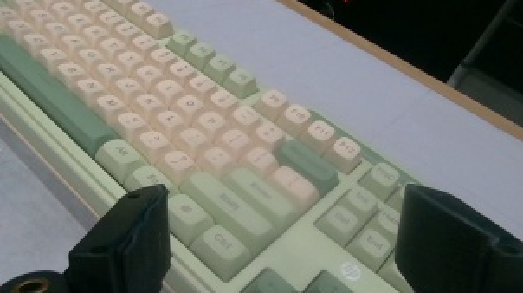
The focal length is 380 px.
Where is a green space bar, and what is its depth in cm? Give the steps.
Pixel: (61, 106)
Edge pixels: (34, 103), (56, 81)
Apparent size = √((56 - 34)² + (103 - 81)²) = 31 px
Physical size ≈ 1.7 cm
Depth = focal length × physical size / apparent size = 380 × 1.7 / 31 = 20.8 cm
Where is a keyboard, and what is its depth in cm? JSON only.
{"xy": [139, 110], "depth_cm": 21.5}
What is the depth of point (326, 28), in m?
0.500
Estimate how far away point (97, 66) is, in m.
0.229
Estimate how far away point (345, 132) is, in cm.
24.8
